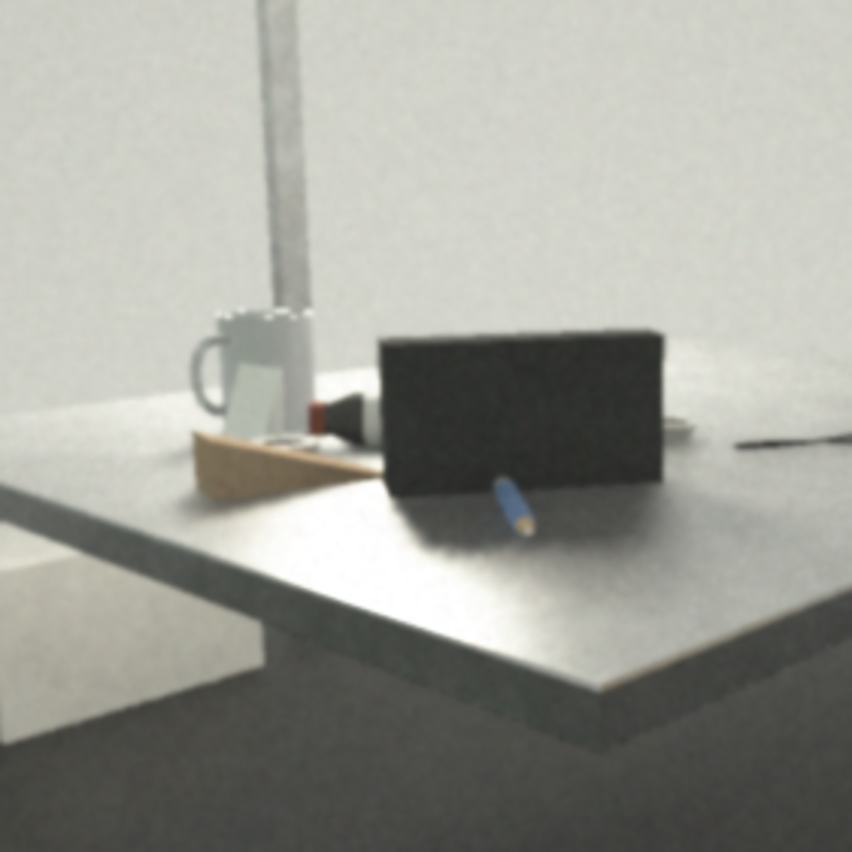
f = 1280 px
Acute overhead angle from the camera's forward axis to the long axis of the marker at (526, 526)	3 deg
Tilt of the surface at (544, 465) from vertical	0 deg
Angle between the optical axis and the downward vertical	80 deg
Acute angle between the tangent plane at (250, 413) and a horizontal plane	68 deg
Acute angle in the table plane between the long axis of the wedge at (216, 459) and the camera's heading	66 deg
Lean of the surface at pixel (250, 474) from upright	0 deg
